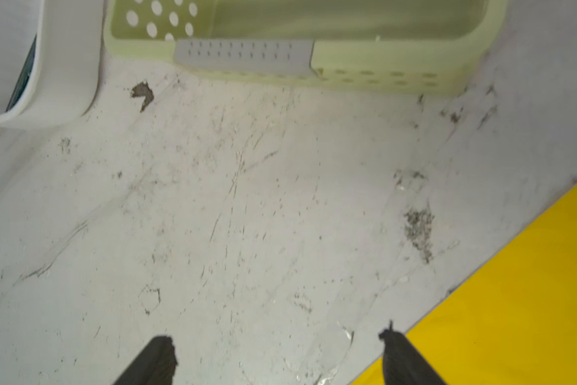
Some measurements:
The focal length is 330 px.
Centering the tool tip on the yellow paper napkin at [575, 336] calls for a sideways translation of 0.138 meters to the right.
The remaining forward travel before the fingers are even with the yellow paper napkin at [575, 336] is 0.038 meters.
